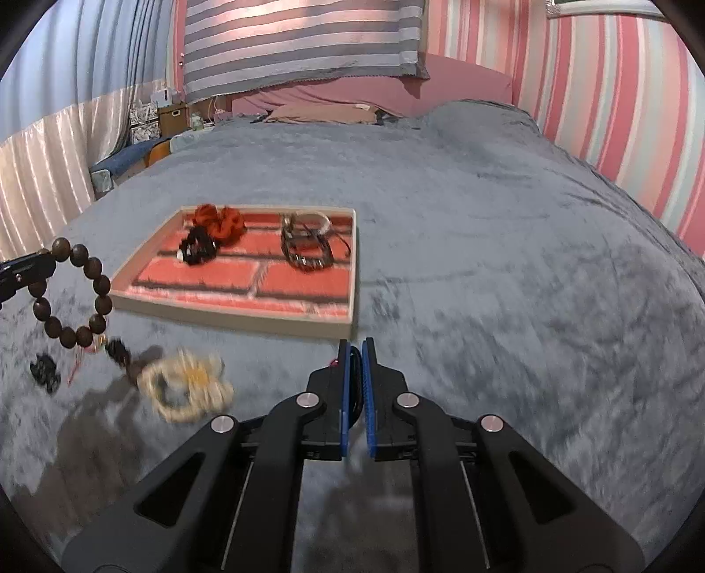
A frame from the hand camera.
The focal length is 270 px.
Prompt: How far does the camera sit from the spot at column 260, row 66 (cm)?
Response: Looks like 135.3 cm.

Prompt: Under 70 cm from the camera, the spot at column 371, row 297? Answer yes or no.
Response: Yes.

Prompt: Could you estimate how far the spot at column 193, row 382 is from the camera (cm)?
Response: Its depth is about 19.4 cm.

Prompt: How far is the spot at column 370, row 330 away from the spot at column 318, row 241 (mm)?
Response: Straight line: 163 mm.

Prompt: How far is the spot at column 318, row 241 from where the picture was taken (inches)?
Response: It's roughly 15.3 in from the lens.

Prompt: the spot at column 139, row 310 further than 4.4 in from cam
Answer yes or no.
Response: Yes.

